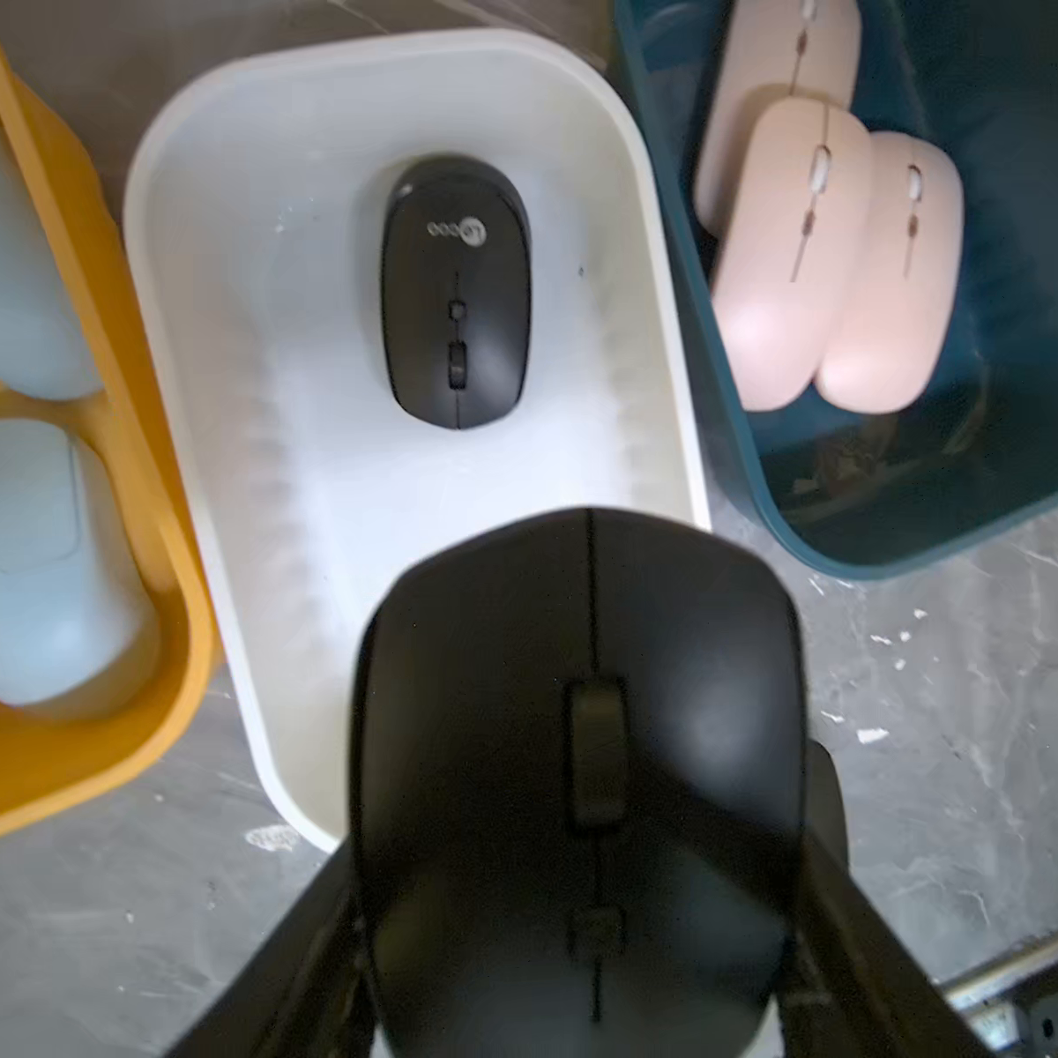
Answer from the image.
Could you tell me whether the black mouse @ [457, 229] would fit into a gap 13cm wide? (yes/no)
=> Yes
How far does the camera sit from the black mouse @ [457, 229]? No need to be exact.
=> 0.22m
